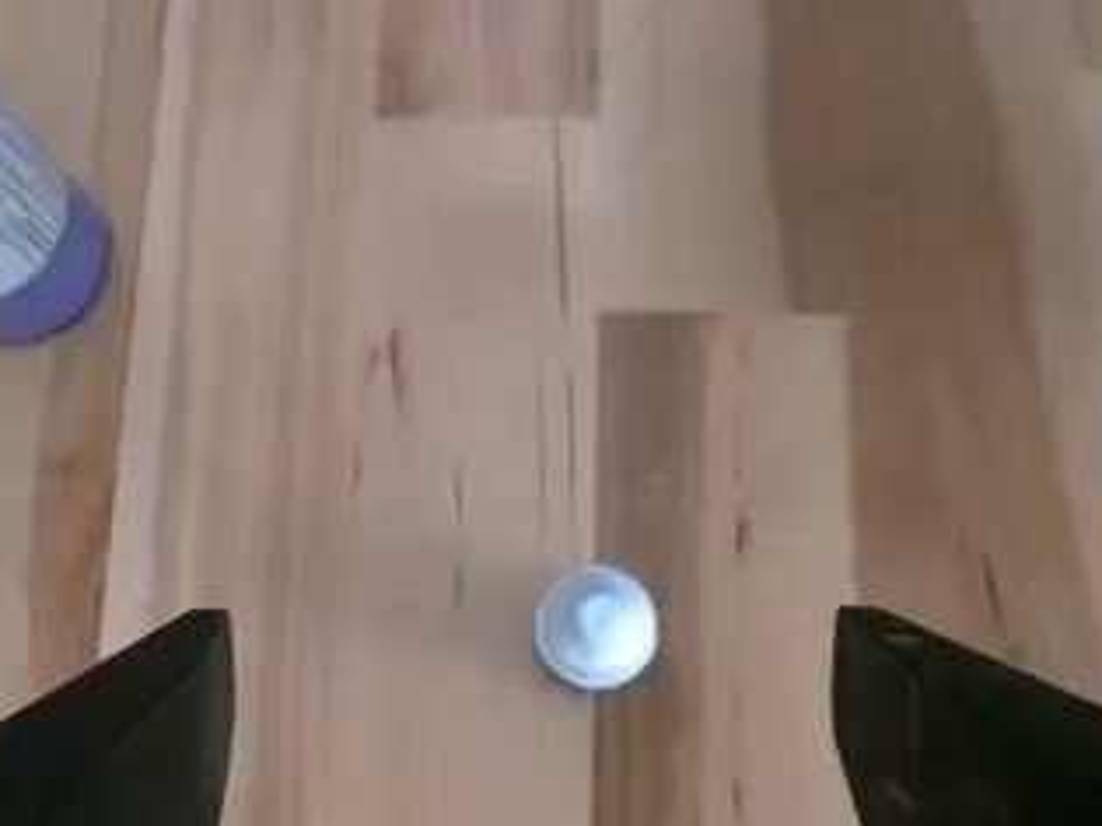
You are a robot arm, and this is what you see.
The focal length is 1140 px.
Q1. Give your best guess for how wide the tiny white bottle is.
A1. 18 mm or so.

Q2. Where along the depth axis is the tiny white bottle, counting from the camera?
A2. Maybe 157 mm.

